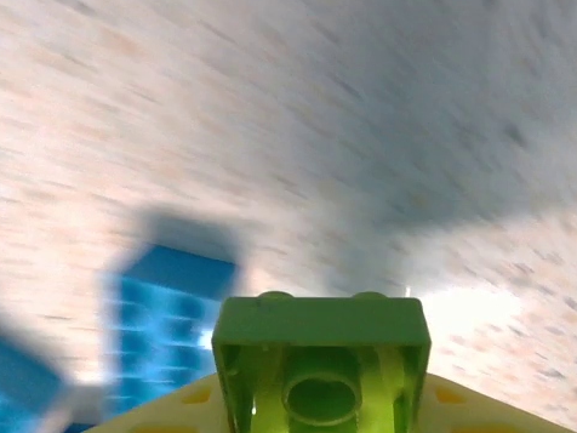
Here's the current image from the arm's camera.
the depth at the blue brick @ 171,317? Answer: About 12.3 centimetres
Work out which of the yellow-green lego @ 323,397 and the spot at pixel 510,87 is closer to the camera. Answer: The yellow-green lego @ 323,397
how far away is the spot at pixel 210,100 from the camera in this shot Answer: About 12.0 centimetres
What's the depth of the spot at pixel 396,151 in this frame? Answer: About 11.3 centimetres
How long would a straight line from the blue brick @ 171,317 to the yellow-green lego @ 323,397 be? Answer: About 6.4 centimetres
Which lies at a shorter distance from the camera: the spot at pixel 518,212 or the spot at pixel 40,152? Answer: The spot at pixel 518,212
Can you tell how far the spot at pixel 280,269 is from the camera? Answer: About 13.3 centimetres
What distance is the spot at pixel 515,274 from the camera at? Answer: About 11.7 centimetres
